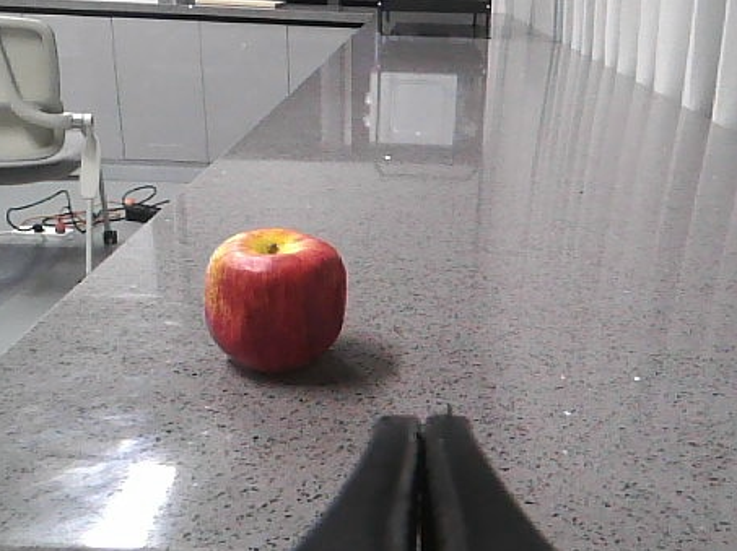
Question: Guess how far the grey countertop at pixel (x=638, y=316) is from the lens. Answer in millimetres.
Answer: 488 millimetres.

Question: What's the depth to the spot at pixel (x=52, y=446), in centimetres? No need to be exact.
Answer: 35 centimetres.

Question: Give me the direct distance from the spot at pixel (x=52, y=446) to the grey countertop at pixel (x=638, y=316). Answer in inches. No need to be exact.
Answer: 13 inches.

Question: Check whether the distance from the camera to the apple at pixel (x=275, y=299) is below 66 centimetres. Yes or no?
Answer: Yes.

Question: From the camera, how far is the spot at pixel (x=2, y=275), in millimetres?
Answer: 2883 millimetres.

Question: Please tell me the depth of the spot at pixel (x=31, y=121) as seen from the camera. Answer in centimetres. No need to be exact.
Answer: 261 centimetres.

